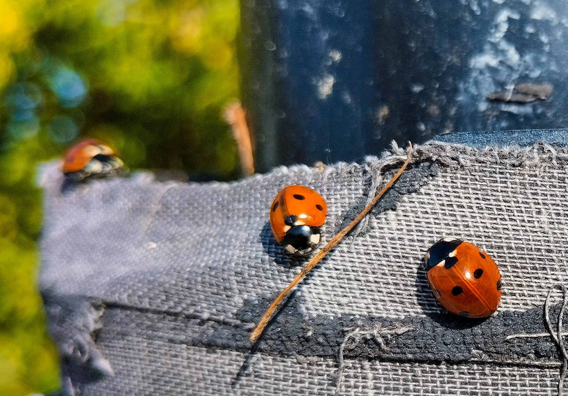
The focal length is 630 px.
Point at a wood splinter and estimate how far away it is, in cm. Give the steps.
Location: (325, 252)
Opposite edges: (250, 339), (412, 145)
Size in the image = sqrt((412 - 250)**2 + (339 - 145)**2) = 253 px
Real size ~ 2.0 cm
Distance from the camera = focal length * real size / size in the image = 630 * 2.0 / 253 = 5.0 cm
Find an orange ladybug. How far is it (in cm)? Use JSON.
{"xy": [463, 278], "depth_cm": 4.6}
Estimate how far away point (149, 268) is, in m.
0.057
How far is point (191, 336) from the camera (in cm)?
5.3
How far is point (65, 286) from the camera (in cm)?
6.0
